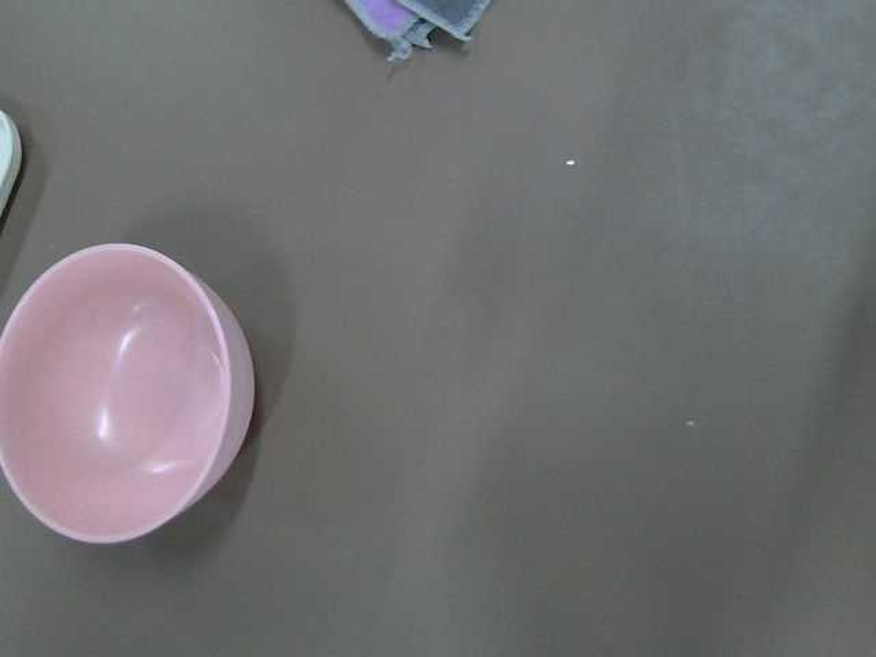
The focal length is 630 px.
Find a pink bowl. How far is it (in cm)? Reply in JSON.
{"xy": [126, 366], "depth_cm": 33.7}
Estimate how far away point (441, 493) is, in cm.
29.2
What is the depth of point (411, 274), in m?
0.308
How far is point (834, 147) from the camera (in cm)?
26.2
